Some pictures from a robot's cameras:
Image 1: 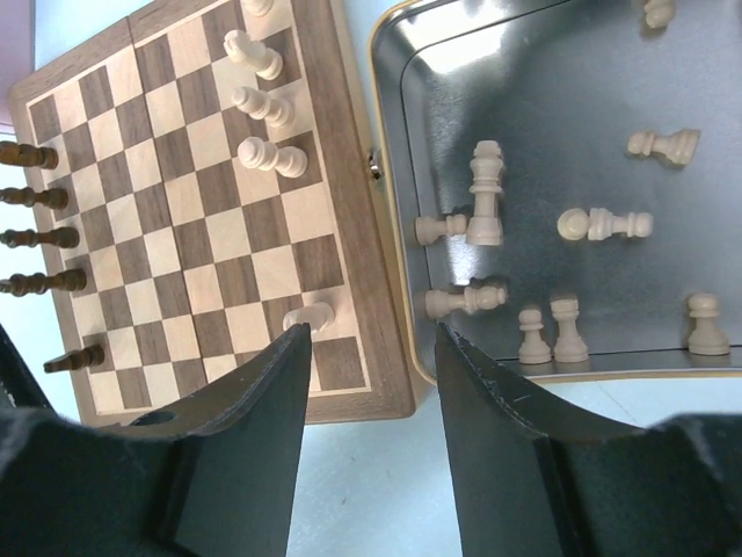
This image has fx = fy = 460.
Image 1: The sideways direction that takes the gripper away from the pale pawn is right.
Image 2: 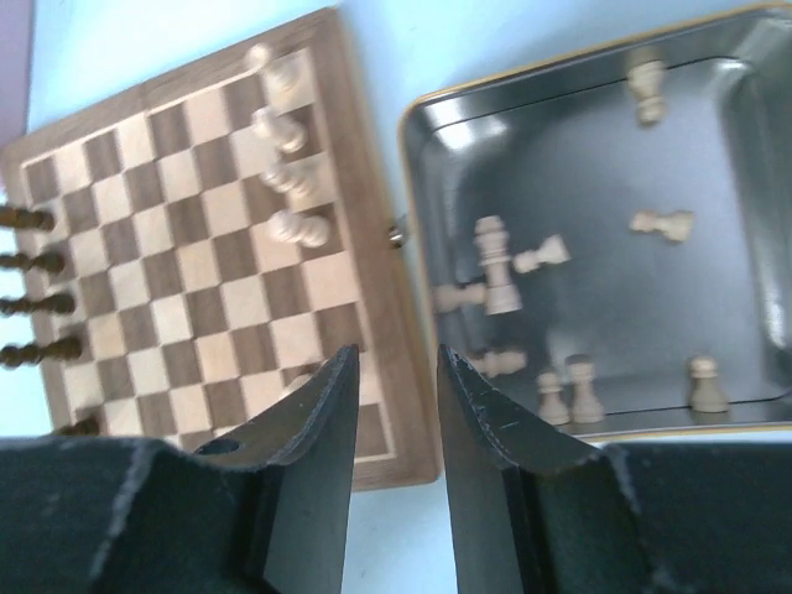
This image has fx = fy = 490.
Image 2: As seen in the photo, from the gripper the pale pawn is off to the right.
